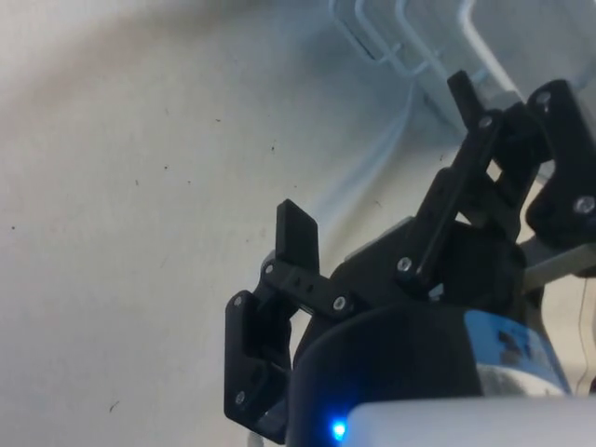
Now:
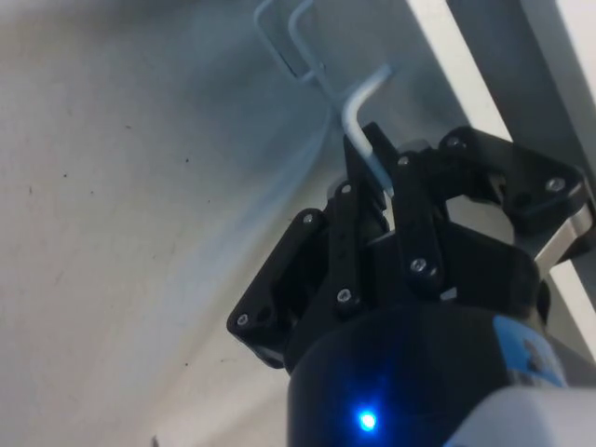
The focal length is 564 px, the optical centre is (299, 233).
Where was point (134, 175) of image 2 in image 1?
[225, 164]
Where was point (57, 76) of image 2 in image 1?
[153, 78]
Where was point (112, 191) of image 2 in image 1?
[206, 180]
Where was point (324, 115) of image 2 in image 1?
[406, 94]
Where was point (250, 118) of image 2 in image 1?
[330, 103]
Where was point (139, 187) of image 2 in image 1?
[230, 175]
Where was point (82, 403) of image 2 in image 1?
[190, 374]
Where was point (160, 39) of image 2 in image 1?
[242, 35]
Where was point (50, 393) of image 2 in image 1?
[162, 364]
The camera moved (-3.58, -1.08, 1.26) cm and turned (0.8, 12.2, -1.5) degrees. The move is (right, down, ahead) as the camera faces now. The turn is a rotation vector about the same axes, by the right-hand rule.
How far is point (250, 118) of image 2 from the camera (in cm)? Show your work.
Match in image 1: (330, 103)
Lens distortion: small
Without the rotation = (330, 103) rotated by (-0.8, -12.2, 1.5) degrees = (213, 109)
Parallax in x = 213 - 250 = -37 px
Pixels from centre = 213 - 299 = -86 px
Depth = (focal length × move right - pixels from centre × move ahead) / parallax = (564 × (-3.58) - (-86) × 1.26) / (-37) = (-2019.12 - (-108.36)) / (-37) = -1910.76 / (-37) = 51.6 cm
